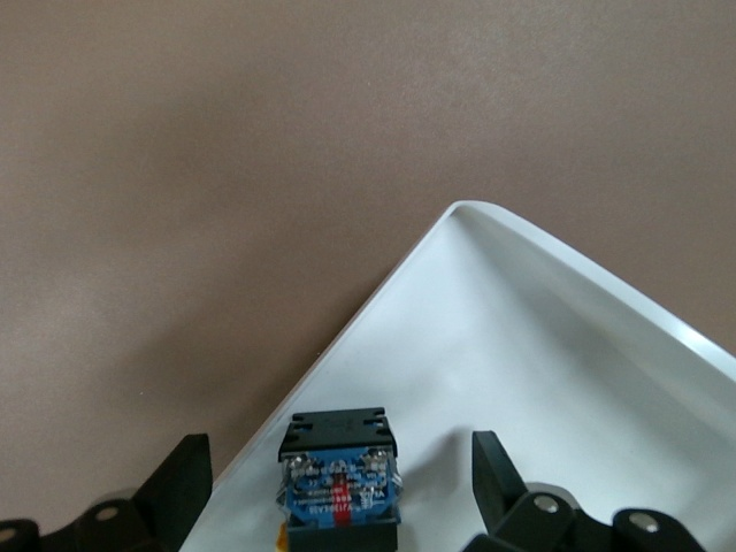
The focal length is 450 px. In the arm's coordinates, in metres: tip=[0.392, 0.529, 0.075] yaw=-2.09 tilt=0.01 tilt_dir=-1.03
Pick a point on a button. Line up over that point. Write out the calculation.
Button: pixel (340, 467)
Where the gripper would land: (341, 439)
Error right in the picture ≈ 0.001 m
Error up in the picture ≈ 0.008 m, after correcting for the viewing angle (in raw pixels, the point is below the landing spot)
Picture right, in the arm's axes = (cos(yaw), sin(yaw)) = (cos(-2.09), sin(-2.09)) = (-0.496, -0.868)
Picture up, in the arm's axes = (-sin(yaw), cos(yaw)) = (0.868, -0.496)
Move = error right × picture right + error up × picture up = 0.001 × (-0.496, -0.868) + 0.008 × (0.868, -0.496) = (0.006, -0.005) m
Goal = tip + move = (0.392, 0.529) + (0.006, -0.005) = (0.398, 0.524) m
Length of the move = √(0.006² + (-0.005)²) = 0.008 m
Lined up already (within 0.02 m)? 0.008 < 0.02, so yes
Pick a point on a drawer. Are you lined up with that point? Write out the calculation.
Drawer: pixel (552, 380)
Where the gripper would land: (341, 439)
Error right in the picture ≈ 0.082 m
Error up in the picture ≈ 0.017 m
Picture right, in the arm's axes = (cos(yaw), sin(yaw)) = (cos(-2.09), sin(-2.09)) = (-0.496, -0.868)
Picture up, in the arm's axes = (-sin(yaw), cos(yaw)) = (0.868, -0.496)
Move = error right × picture right + error up × picture up = 0.082 × (-0.496, -0.868) + 0.017 × (0.868, -0.496) = (-0.026, -0.080) m
Goal = tip + move = (0.392, 0.529) + (-0.026, -0.080) = (0.366, 0.449) m
Length of the move = √((-0.026)² + (-0.080)²) = 0.084 m
Lined up (within 0.02 m)? 0.084 ≥ 0.02, so no
